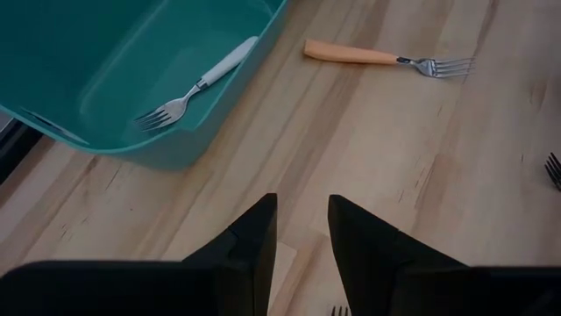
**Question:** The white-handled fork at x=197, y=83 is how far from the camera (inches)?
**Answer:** 12.2

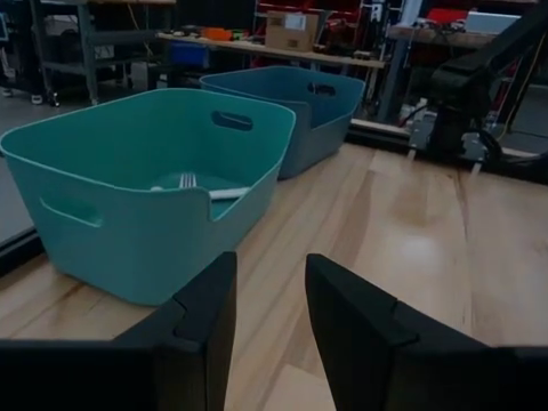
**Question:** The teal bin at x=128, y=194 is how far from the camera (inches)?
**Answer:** 8.9

